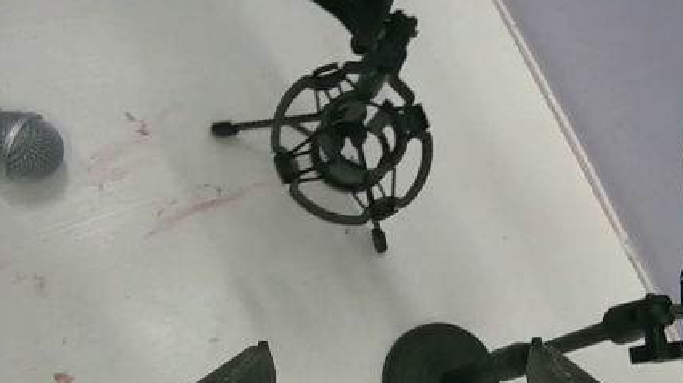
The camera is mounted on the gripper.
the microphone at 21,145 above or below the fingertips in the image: above
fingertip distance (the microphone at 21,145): 41.5 centimetres
